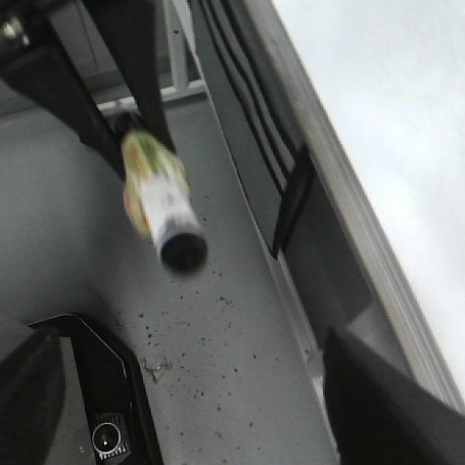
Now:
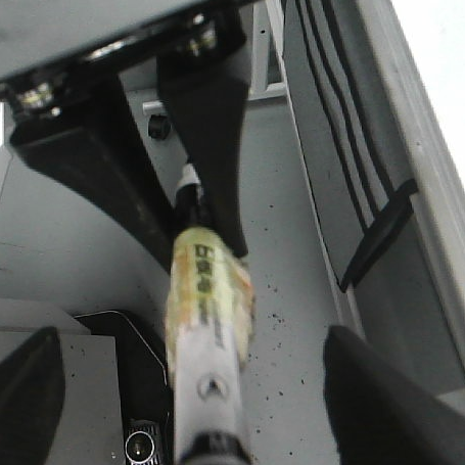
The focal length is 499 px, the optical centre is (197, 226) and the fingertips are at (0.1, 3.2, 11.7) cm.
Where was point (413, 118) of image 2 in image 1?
[292, 79]
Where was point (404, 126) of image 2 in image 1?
[286, 87]
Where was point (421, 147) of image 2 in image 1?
[301, 103]
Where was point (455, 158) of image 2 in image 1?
[325, 108]
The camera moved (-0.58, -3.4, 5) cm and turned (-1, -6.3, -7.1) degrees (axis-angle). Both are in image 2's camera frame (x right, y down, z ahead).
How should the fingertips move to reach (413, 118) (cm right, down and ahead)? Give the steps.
Match in image 1: (292, 79)
Lens distortion: small
With the camera's turn undone = (292, 79) rotated by (1, 6.3, 7.1) degrees = (370, 82)
Disparity in x = 370 − 413 = -43 px
Pixels from centre = 370 − 197 = 173 px
Depth = (focal length × move right − pixels from centre × move ahead) ÷ disparity = (499 × (-0.58) − 173 × 5) ÷ (-43) = (-289.42 − 865) ÷ (-43) = -1154.42 ÷ (-43) = 26.8 cm
Right of the camera = (x − centre x) × depth ÷ focal length = (413 − 197) × 26.8 ÷ 499 = 11.6 cm
Down from the camera = (y − centre y) × depth ÷ focal length = (118 − 226) × 26.8 ÷ 499 = -5.8 cm
Offset = (right, down, depth) − fingertips = (11.6, -5.8, 26.8) − (0.1, 3.2, 11.7) = (11.5, -9.0, 15.1) cm
Between the fingers? no
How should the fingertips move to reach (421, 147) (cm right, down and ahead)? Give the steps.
Match in image 1: (301, 103)
Lens distortion: small
With the camera's turn undone = (301, 103) rotated by (1, 6.3, 7.1) degrees = (376, 107)
Disparity in x = 376 − 421 = -45 px
Pixels from centre = 376 − 197 = 179 px
Depth = (focal length × move right − pixels from centre × move ahead) ÷ disparity = (499 × (-0.58) − 179 × 5) ÷ (-45) = (-289.42 − 895) ÷ (-45) = -1184.42 ÷ (-45) = 26.3 cm
Right of the camera = (x − centre x) × depth ÷ focal length = (421 − 197) × 26.3 ÷ 499 = 11.8 cm
Down from the camera = (y − centre y) × depth ÷ focal length = (147 − 226) × 26.3 ÷ 499 = -4.2 cm
Offset = (right, down, depth) − fingertips = (11.8, -4.2, 26.3) − (0.1, 3.2, 11.7) = (11.7, -7.4, 14.6) cm
Between the fingers? no
